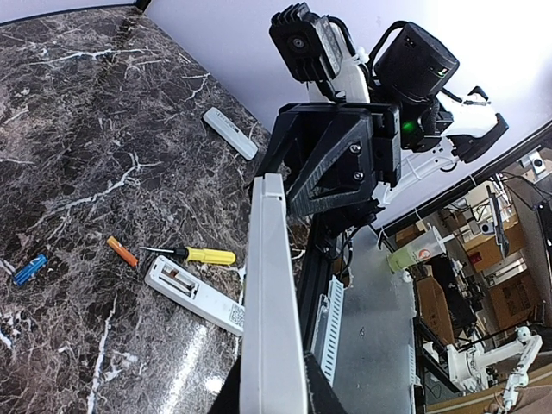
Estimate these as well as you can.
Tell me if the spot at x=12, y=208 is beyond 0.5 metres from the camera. nope
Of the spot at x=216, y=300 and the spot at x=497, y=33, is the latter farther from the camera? yep
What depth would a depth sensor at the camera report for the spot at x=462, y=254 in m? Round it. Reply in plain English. The spot at x=462, y=254 sits 4.33 metres from the camera.
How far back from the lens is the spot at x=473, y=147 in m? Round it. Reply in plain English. The spot at x=473, y=147 lies at roughly 0.43 metres from the camera.
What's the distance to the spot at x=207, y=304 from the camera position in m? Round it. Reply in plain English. From where the picture was taken, the spot at x=207, y=304 is about 0.34 metres away.
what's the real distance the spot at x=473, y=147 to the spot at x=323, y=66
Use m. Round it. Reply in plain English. The distance separating the spot at x=473, y=147 and the spot at x=323, y=66 is roughly 0.41 metres.
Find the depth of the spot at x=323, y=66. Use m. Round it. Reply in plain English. The spot at x=323, y=66 has a depth from the camera of 0.19 metres.
